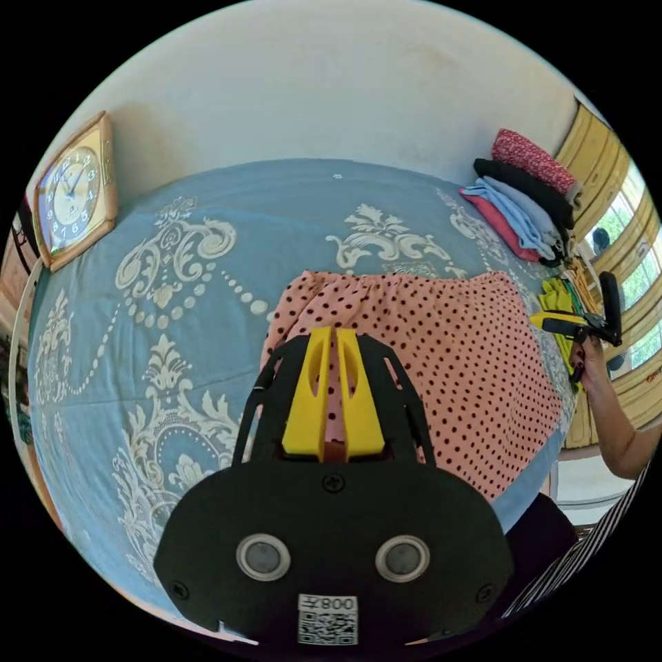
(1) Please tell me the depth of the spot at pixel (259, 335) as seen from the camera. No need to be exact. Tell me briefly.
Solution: About 22 cm from the camera.
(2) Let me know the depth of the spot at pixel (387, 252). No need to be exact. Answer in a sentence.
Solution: That's 31 cm.
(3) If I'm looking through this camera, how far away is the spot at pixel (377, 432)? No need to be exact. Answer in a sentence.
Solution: The spot at pixel (377, 432) sits about 7 cm away.
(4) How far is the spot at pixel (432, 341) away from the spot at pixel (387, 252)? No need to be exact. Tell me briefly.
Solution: Around 17 cm, point to point.
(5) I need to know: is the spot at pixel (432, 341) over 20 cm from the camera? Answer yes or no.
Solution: Yes.
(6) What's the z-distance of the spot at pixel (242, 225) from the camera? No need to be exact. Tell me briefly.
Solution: Somewhere near 28 cm.
